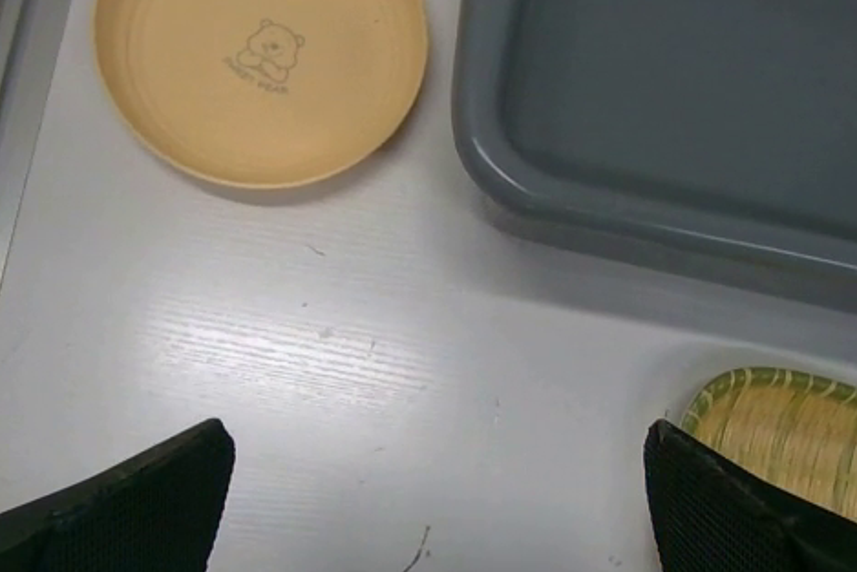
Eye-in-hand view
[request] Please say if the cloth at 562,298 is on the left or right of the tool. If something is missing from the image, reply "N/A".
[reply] N/A
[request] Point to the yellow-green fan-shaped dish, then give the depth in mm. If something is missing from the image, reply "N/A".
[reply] 848,452, 458mm
